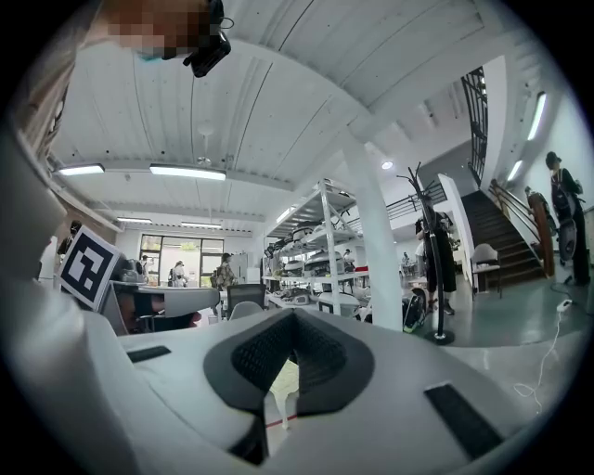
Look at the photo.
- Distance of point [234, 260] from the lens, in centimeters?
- 467.5 centimeters
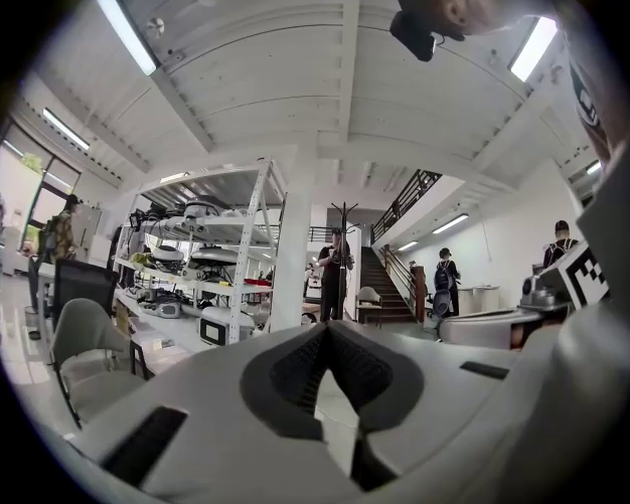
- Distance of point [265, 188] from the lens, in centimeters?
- 115.3 centimeters
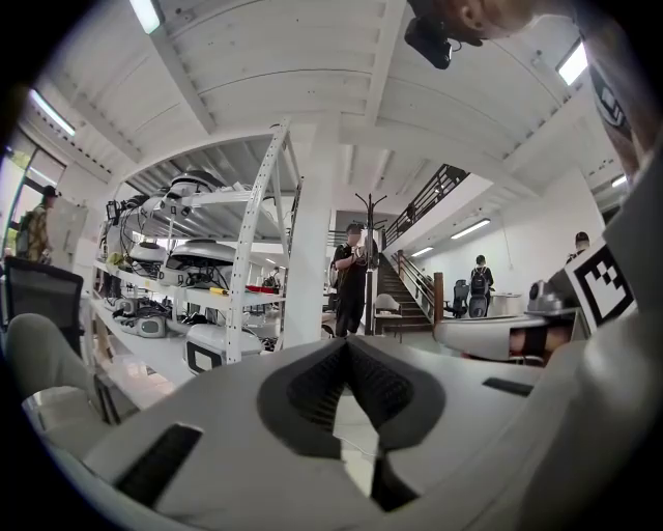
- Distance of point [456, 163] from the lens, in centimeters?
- 134.3 centimeters
